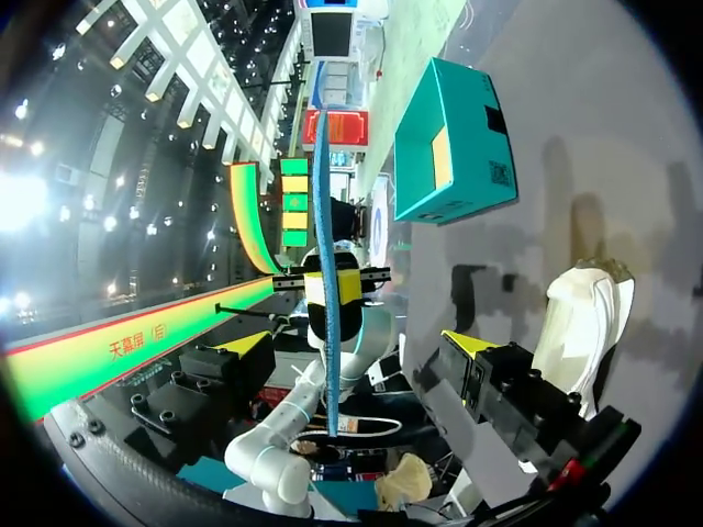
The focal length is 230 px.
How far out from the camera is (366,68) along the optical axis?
5.04m

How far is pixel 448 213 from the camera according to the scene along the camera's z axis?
520 millimetres

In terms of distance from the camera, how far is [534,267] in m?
0.29

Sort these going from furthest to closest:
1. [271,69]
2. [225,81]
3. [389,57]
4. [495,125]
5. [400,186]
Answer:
[271,69] → [225,81] → [389,57] → [400,186] → [495,125]

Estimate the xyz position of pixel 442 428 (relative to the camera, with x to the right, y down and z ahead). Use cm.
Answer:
(24.4, 50.5, 49.3)

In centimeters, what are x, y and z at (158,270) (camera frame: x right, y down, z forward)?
(-479.4, 43.2, 411.8)

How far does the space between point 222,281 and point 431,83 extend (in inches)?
314.66

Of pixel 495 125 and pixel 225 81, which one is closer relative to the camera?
pixel 495 125

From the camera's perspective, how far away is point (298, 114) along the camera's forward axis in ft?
23.76

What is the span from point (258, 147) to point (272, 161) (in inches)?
30.40

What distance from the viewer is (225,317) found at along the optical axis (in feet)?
22.65

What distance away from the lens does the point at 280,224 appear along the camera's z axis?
7.86 metres

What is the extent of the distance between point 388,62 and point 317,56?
300.1 centimetres

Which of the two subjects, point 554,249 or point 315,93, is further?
point 315,93

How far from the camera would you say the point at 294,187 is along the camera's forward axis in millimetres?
7652

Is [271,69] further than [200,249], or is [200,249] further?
[271,69]

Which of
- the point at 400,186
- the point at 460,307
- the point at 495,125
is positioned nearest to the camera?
the point at 495,125

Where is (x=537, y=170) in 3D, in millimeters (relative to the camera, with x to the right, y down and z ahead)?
(290, -132, 273)

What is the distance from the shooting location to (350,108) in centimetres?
650.8

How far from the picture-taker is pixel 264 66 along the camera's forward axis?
5.89 metres

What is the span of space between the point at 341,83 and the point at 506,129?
8035 mm

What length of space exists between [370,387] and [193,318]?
232.01 inches

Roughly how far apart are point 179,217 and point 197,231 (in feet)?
2.58
